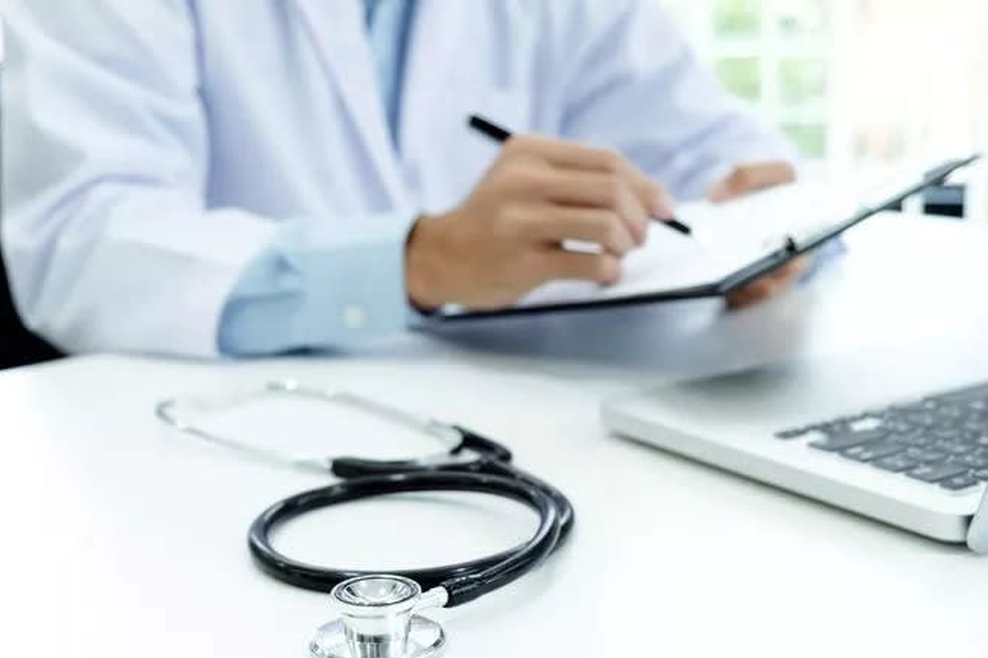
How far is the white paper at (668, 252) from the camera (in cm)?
75.3
